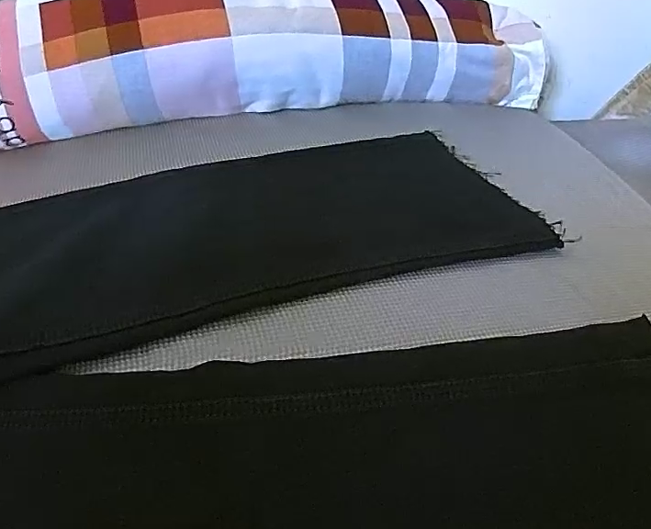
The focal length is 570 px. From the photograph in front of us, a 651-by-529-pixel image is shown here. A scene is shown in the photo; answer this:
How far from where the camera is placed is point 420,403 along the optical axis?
0.268m

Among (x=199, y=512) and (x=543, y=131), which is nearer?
(x=199, y=512)

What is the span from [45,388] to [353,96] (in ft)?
1.463

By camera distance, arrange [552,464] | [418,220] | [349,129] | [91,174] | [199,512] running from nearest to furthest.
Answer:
[199,512], [552,464], [418,220], [91,174], [349,129]

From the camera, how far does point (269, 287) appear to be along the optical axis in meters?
0.334

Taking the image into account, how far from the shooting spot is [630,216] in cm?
47.1

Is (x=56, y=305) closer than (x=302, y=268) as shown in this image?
Yes

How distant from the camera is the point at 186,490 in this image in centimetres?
21.5

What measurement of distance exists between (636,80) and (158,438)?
0.893m

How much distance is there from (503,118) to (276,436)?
514 millimetres

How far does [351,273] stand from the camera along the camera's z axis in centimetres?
35.2

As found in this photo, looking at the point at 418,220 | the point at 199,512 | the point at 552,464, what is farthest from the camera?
the point at 418,220

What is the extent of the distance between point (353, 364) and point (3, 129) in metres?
0.418

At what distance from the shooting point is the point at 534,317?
0.336 m

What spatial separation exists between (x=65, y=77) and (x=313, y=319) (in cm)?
34.3

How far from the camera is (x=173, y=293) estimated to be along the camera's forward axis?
32.3cm

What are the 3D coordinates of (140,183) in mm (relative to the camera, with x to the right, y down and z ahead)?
(-146, -69, 440)

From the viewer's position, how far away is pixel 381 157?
492 millimetres

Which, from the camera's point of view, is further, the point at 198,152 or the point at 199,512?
the point at 198,152

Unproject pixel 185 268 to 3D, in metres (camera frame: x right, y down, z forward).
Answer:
(-0.086, 0.002, 0.344)

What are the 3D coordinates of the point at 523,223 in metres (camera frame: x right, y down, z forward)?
(0.154, -0.036, 0.421)

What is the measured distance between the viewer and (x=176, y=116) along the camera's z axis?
54.0 centimetres

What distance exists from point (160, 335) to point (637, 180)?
0.551 meters
